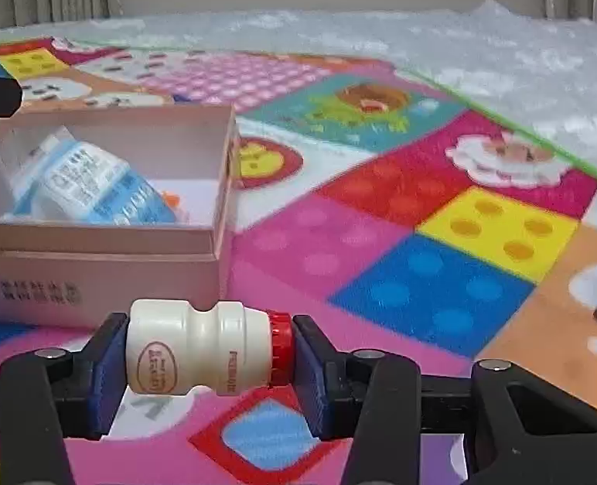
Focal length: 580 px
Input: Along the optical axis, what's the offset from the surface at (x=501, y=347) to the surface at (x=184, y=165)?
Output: 6.4 inches.
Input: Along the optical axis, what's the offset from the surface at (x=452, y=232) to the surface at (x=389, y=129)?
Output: 7.5 inches.
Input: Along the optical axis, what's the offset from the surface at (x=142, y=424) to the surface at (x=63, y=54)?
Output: 24.7 inches.
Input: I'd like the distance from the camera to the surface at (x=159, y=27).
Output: 45.2 inches.
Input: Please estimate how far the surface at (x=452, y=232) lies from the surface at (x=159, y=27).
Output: 37.8 inches.
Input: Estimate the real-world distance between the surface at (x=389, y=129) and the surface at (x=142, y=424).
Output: 17.0 inches.
